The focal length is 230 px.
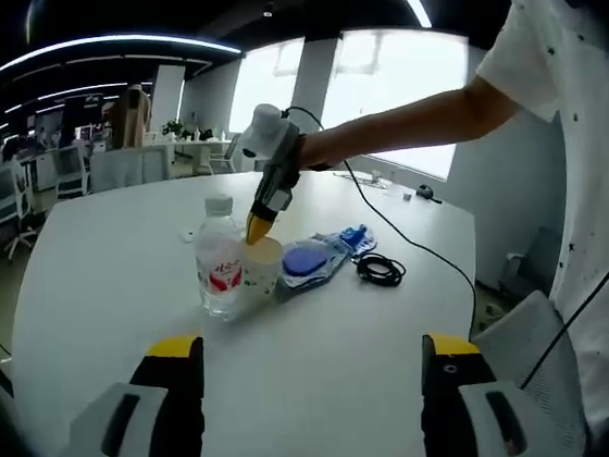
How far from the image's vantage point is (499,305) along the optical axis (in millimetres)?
1640

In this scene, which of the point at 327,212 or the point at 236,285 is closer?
the point at 236,285

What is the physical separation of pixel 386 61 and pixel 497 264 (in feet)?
8.811

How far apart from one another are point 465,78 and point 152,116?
606.9cm

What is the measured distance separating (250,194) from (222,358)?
0.705 meters

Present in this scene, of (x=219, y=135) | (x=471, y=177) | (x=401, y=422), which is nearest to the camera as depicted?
(x=401, y=422)

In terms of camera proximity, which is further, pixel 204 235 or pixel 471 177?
pixel 471 177

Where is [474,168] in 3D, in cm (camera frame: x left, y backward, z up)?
(-172.2, -179.8, 64.0)

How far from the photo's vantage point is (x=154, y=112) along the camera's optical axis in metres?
4.164

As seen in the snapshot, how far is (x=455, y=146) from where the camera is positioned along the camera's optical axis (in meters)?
1.888

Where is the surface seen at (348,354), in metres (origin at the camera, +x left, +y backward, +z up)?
(-0.059, -0.275, -0.171)

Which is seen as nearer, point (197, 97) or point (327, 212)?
point (327, 212)

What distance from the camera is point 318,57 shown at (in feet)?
8.687

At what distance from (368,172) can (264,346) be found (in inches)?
102.78

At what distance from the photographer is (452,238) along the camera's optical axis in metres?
0.824

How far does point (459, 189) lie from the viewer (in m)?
1.961

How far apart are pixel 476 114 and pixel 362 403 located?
0.397 meters

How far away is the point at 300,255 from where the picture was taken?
0.477 meters

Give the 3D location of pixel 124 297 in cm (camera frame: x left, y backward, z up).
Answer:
(29.6, -27.4, -10.8)

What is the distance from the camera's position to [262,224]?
32.8 cm

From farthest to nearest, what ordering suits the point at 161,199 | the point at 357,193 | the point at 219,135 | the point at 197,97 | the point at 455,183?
the point at 197,97, the point at 219,135, the point at 455,183, the point at 357,193, the point at 161,199

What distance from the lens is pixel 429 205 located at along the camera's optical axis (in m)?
1.383

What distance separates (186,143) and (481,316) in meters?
4.097
